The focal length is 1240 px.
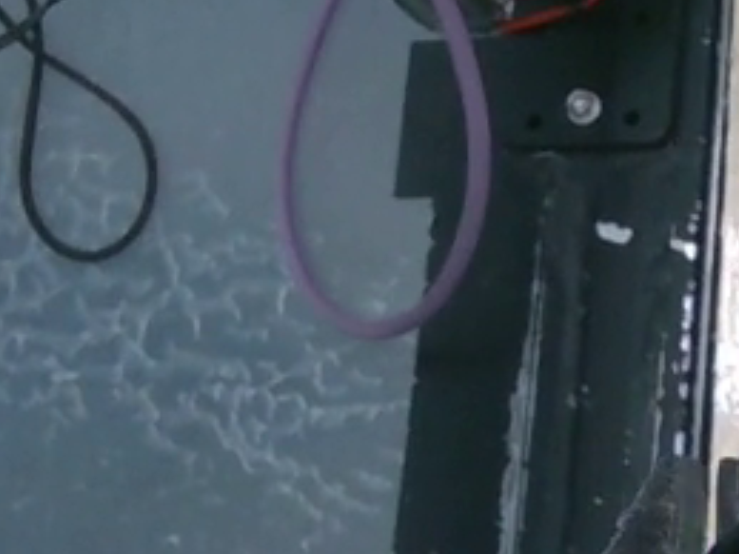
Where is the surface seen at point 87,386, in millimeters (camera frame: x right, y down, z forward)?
(-114, 48, 576)

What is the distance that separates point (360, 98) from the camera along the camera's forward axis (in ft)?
1.757

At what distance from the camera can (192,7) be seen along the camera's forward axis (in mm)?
595

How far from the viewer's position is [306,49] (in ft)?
1.817

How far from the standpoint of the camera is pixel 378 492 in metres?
0.487

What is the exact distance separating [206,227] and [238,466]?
0.342 feet

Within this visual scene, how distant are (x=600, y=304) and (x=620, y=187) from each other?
0.149ft

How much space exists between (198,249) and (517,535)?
0.634 ft

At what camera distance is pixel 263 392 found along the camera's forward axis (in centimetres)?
52.6

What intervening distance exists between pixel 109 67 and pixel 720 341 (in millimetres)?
316

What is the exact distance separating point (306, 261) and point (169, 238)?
0.071m

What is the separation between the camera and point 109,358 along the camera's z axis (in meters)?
0.573

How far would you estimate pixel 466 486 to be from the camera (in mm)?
467

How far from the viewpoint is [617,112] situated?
46.6 centimetres

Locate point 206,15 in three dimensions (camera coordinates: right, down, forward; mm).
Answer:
(-66, -113, 590)

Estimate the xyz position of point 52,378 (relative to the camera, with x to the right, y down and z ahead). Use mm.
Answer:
(-130, 45, 587)

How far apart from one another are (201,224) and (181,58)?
7.9cm

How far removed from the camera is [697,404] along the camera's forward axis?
1.413 ft
